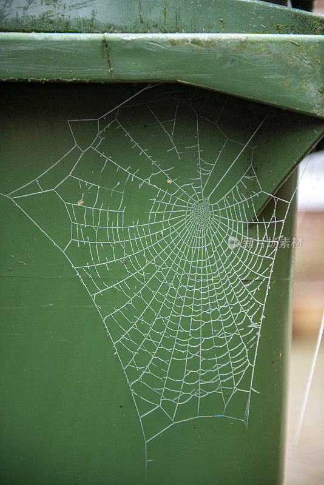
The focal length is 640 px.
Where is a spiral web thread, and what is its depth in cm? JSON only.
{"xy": [168, 262], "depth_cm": 58.1}
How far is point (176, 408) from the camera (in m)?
0.58
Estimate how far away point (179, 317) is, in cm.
58.1
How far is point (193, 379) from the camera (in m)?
0.58
